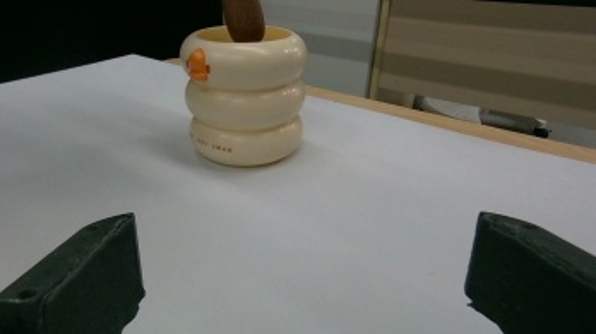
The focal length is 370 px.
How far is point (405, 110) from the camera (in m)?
0.50
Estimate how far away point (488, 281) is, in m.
0.09
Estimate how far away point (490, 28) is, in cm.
117.6
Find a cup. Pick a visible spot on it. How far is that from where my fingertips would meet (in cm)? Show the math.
Where the fingertips would meet: at (301, 226), depth ≈ 11.2 cm
Cup: at (245, 88), depth ≈ 27.8 cm
Forward = object depth - fingertip depth = 27.8 - 11.2 = 16.6 cm
Right of the fingertips ≈ -2.8 cm
Down from the fingertips ≈ -9.4 cm
Total distance = √(forward² + right² + down²) = √(16.6² + (-2.8)² + (-9.4)²) = 19.3 cm
